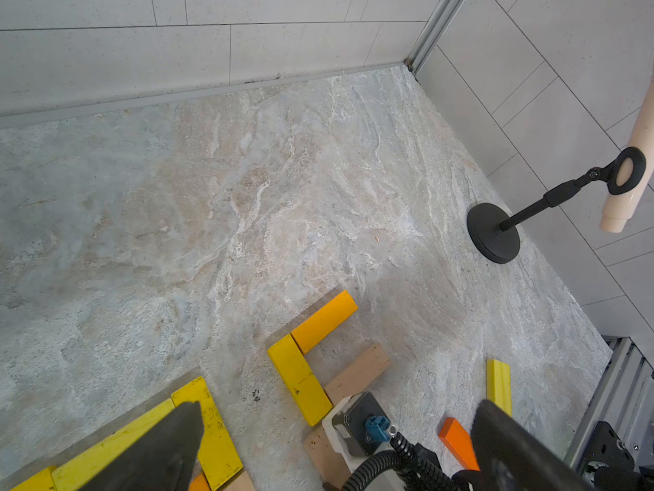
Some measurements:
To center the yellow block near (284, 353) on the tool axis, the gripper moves 5.7 cm to the left and 15.1 cm down.
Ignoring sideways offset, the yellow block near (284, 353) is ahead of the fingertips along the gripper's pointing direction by 16.9 cm.
